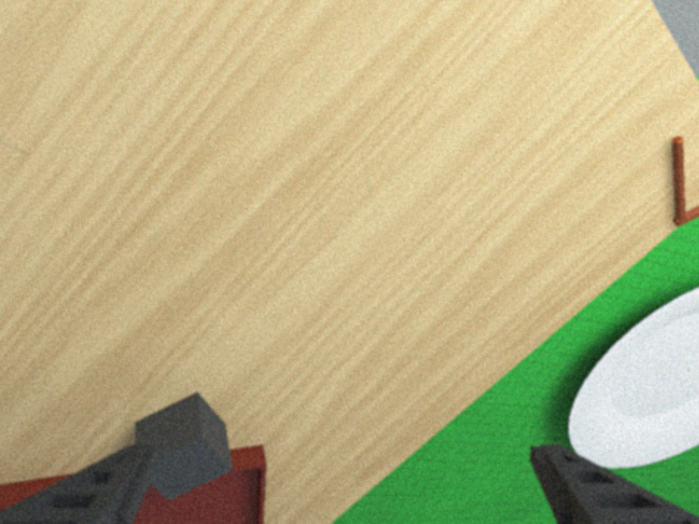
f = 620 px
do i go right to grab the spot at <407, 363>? Yes.
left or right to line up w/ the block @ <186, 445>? Easy: left.
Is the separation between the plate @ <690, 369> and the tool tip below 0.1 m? No.
